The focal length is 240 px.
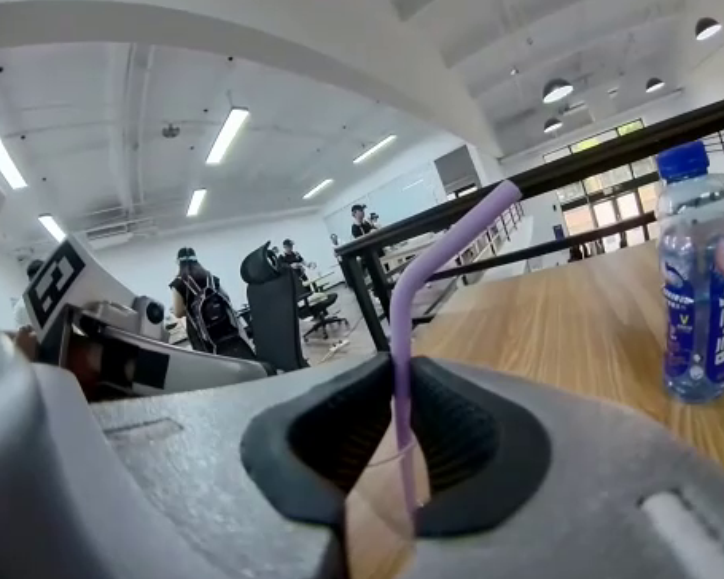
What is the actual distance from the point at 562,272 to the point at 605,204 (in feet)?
24.14

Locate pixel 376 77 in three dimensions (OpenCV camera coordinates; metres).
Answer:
(0.060, -1.619, 1.415)

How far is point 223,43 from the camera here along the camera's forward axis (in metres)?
0.76

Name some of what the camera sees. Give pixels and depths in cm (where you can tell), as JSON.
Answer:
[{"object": "blue-capped water bottle", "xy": [702, 299]}, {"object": "straw", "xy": [439, 258], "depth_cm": 9.6}]

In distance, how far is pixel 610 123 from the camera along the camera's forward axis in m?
3.01

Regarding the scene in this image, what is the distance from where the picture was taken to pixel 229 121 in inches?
85.91

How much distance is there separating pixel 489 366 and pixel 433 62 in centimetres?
405.3

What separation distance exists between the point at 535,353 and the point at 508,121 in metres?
7.04

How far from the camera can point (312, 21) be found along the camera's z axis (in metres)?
0.98

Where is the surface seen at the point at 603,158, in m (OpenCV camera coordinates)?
(0.638, -0.320, 0.384)

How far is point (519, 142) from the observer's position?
4.68 metres

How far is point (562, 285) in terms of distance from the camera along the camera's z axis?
40.8 cm

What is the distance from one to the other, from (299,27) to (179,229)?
221.04 inches

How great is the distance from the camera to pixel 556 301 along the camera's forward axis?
0.37 meters

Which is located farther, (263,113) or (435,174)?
(435,174)

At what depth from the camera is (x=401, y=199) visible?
206.44 inches

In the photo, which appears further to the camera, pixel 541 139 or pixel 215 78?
pixel 541 139

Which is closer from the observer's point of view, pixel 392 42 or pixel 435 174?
pixel 392 42
